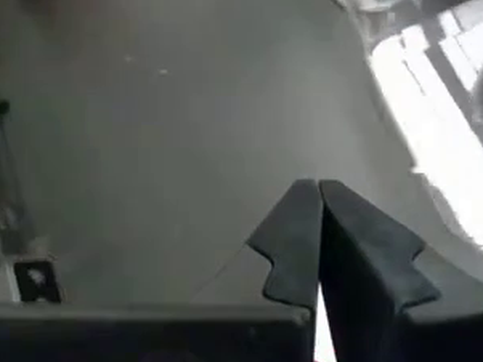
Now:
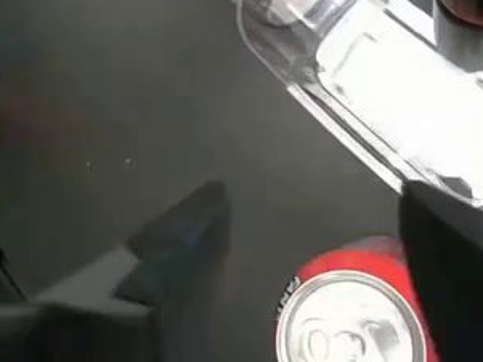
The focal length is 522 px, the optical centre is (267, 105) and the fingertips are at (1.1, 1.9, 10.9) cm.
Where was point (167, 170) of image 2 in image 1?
[196, 95]
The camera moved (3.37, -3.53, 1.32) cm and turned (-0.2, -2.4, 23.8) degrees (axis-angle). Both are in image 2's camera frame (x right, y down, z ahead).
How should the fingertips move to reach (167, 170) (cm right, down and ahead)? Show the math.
Same point in image 1: (196, 95)
Lens distortion: small
With the camera's turn undone = (196, 95) rotated by (0.2, 2.4, -23.8) degrees = (219, 118)
Parallax in x = 219 - 167 = 52 px
Pixels from centre = 219 - 267 = -48 px
Depth = (focal length * move right - pixels from centre * move ahead) / parallax = (522 * 3.37 - (-48) * 1.32) / 52 = (1759.14 - (-63.36)) / 52 = 1822.5 / 52 = 35.0 cm
Right of the camera = (x - centre x) * depth / focal length = (167 - 267) * 35.0 / 522 = -6.7 cm
Down from the camera = (y - centre y) * depth / focal length = (170 - 105) * 35.0 / 522 = 4.4 cm
Offset = (right, down, depth) - fingertips = (-6.7, 4.4, 35.0) - (1.1, 1.9, 10.9) = (-7.8, 2.5, 24.1) cm
Between the fingers? no
